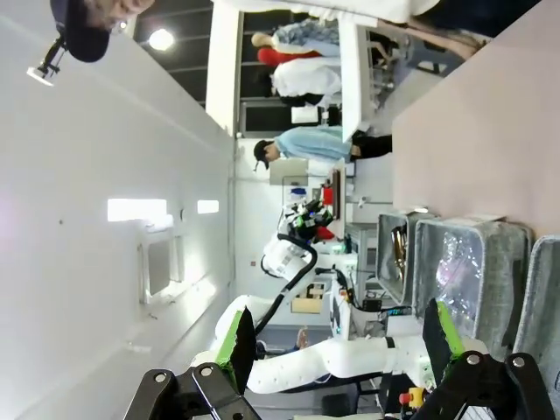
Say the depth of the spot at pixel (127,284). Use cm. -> Roughly 240.3 centimeters.
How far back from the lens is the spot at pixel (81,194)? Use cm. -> That's 186.3 centimeters.
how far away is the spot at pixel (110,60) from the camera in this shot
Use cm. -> About 201.9 centimeters from the camera.
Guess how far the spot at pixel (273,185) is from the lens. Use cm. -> I'd say 597.9 centimeters.
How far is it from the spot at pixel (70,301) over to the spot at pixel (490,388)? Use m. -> Somewhere around 2.178 meters.
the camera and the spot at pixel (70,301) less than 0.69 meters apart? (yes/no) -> no
